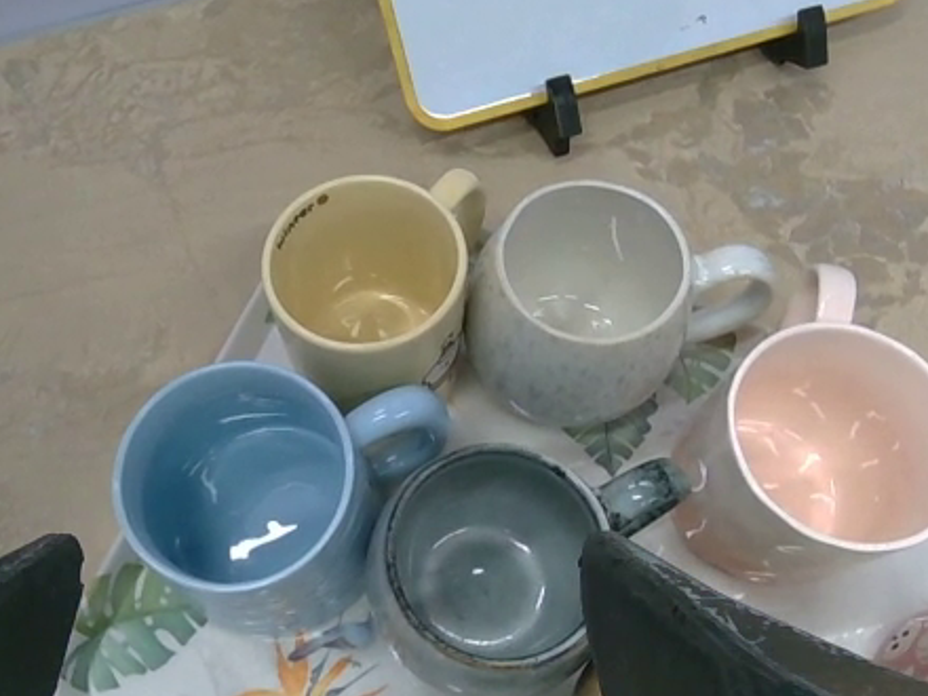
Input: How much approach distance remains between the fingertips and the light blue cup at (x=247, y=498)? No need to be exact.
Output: About 15cm
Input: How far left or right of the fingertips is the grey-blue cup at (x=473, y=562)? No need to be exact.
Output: Right: 5cm
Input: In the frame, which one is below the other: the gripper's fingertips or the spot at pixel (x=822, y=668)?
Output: The spot at pixel (x=822, y=668)
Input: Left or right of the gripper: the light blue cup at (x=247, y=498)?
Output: Left
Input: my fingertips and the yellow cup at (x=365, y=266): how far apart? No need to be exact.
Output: About 24cm
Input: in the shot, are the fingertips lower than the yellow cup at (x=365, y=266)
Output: Yes
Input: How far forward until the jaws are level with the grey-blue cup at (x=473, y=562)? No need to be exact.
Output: About 11cm
